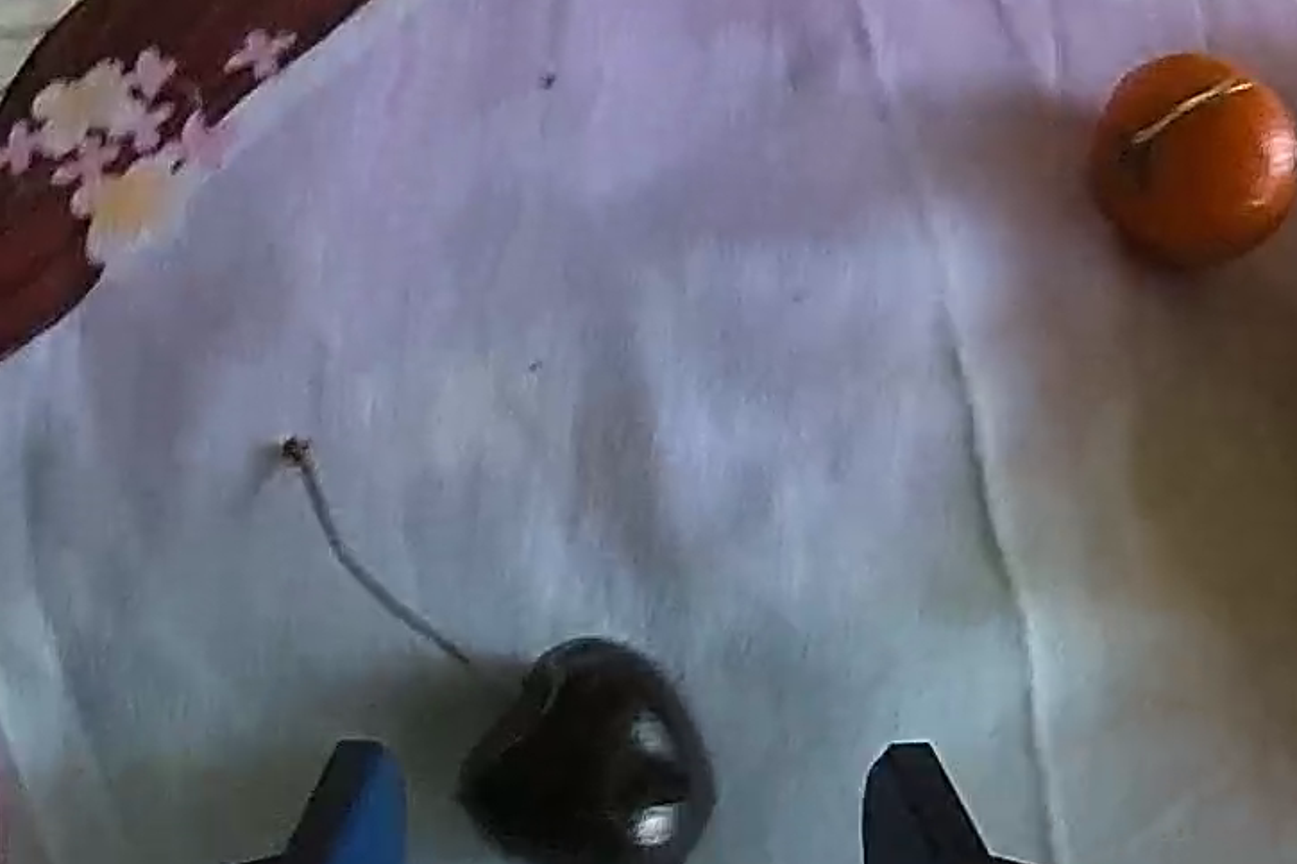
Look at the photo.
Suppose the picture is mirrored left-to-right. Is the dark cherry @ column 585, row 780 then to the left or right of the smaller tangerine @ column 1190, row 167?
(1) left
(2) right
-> (2)
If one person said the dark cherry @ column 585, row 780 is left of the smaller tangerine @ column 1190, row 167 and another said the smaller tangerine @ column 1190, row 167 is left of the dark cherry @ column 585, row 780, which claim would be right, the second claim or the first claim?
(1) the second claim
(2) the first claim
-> (2)
